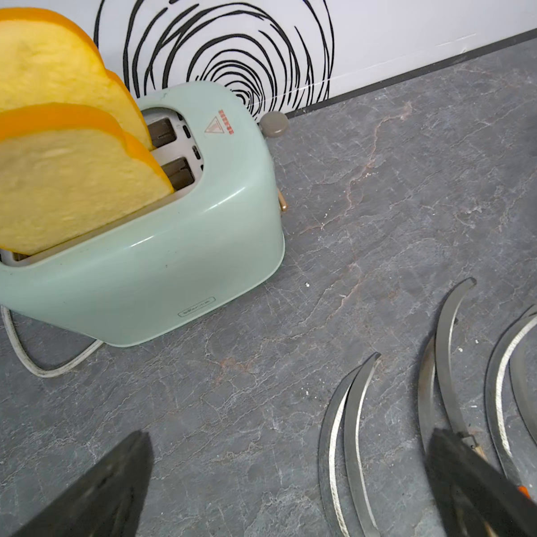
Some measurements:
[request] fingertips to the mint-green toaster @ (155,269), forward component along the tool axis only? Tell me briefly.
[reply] About 5.4 inches, forward only.
